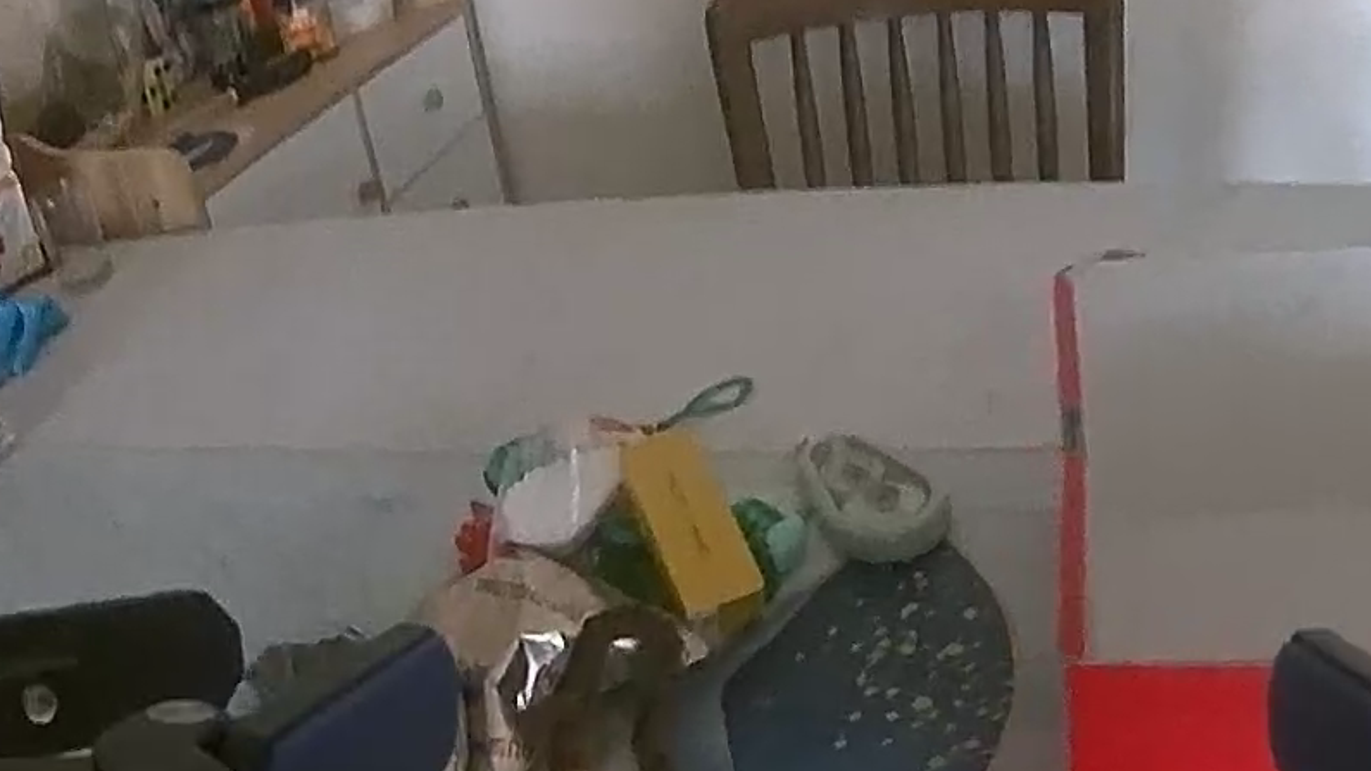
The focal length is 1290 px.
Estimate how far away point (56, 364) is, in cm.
76.6
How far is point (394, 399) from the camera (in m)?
0.667
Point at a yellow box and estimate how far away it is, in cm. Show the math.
Location: (673, 485)
Edge pixels: (648, 435), (737, 626)
Apparent span = √((737 - 648)² + (626 - 435)²) = 211 px
Physical span ≈ 7.9 cm
Distance = focal length · physical span / apparent span = 1290 · 7.9 / 211 = 48.3 cm
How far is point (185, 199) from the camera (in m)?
0.957
